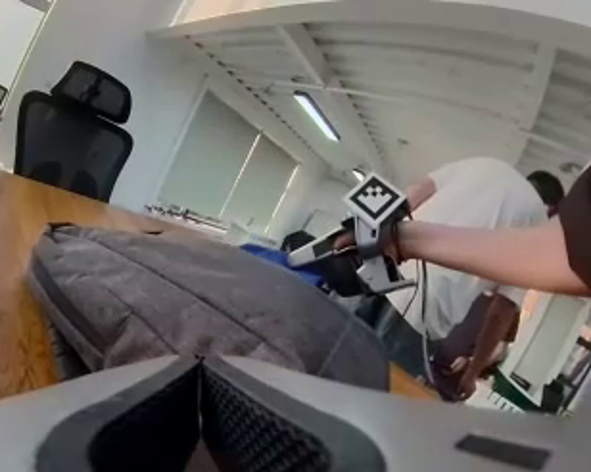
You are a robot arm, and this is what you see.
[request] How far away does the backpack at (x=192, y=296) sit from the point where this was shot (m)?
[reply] Around 0.201 meters.
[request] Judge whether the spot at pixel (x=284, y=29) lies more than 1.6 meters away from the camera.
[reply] Yep.
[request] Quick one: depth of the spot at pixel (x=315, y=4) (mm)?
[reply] Around 1722 millimeters.
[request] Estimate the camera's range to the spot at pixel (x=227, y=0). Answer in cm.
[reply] Around 215.7 centimeters.
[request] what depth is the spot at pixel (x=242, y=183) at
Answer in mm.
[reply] Around 5261 millimeters.
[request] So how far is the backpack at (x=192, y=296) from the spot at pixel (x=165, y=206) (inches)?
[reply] Around 175.6 inches.
